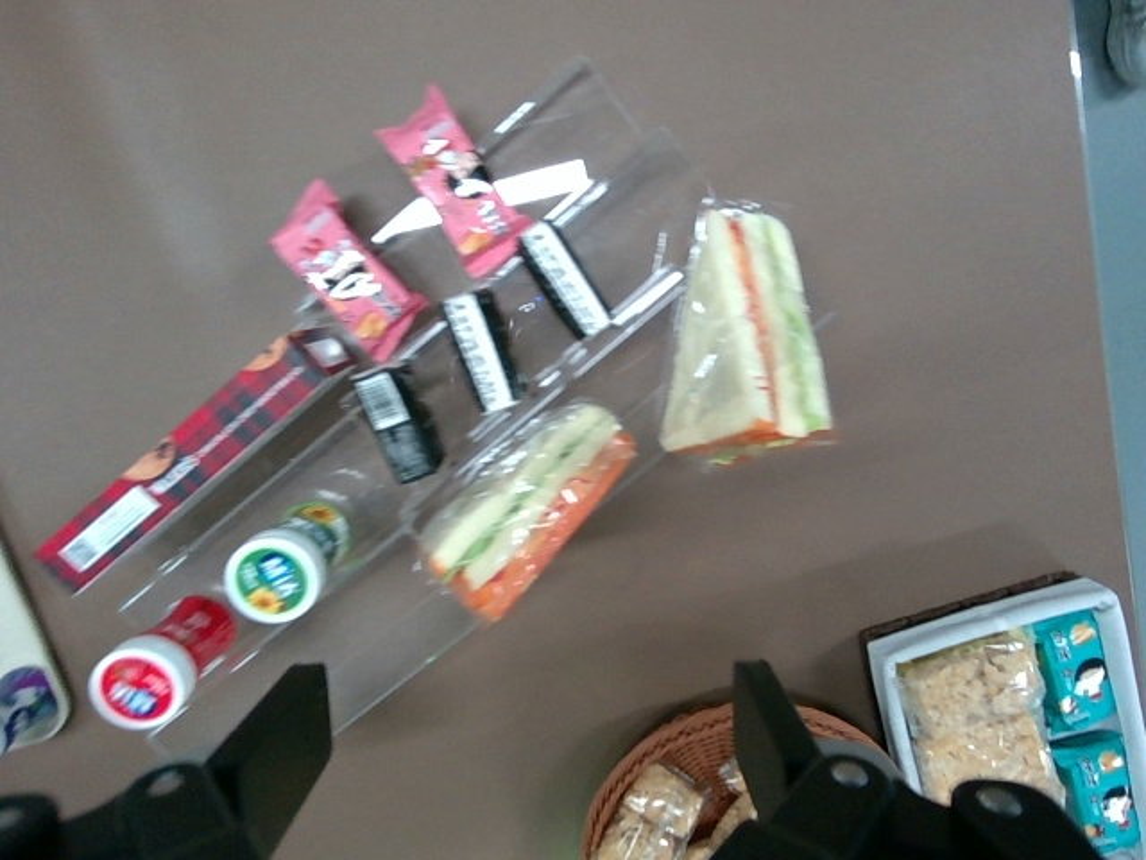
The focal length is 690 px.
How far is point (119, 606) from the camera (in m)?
0.59
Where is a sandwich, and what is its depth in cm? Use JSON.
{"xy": [487, 545], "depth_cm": 34.0}
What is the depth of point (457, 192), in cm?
47.7
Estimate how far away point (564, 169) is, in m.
0.54
